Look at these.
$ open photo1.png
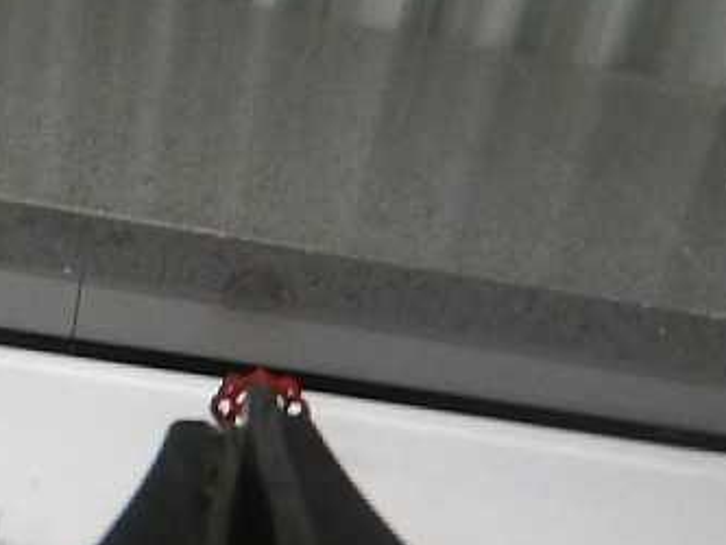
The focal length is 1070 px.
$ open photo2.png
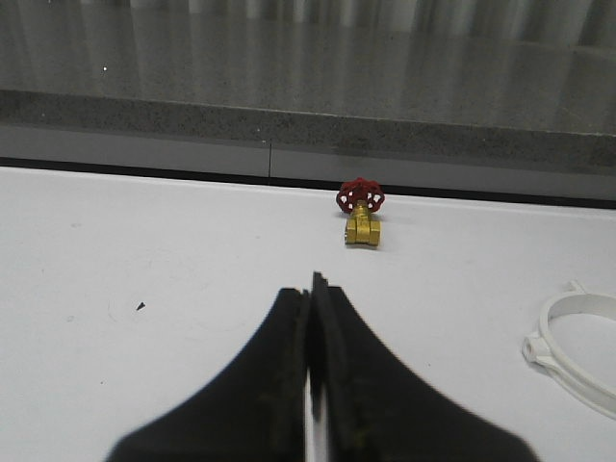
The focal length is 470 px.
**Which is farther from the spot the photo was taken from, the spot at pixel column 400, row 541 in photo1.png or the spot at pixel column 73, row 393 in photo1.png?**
the spot at pixel column 73, row 393 in photo1.png

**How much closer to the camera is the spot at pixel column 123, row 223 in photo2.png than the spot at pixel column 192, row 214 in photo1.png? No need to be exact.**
4 inches

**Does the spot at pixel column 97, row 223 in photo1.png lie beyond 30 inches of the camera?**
no

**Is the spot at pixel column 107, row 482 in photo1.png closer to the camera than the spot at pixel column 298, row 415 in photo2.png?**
no

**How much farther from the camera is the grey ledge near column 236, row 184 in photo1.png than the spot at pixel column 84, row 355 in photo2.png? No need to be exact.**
12 inches

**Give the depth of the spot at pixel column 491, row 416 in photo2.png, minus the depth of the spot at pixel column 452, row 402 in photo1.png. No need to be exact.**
-13 inches

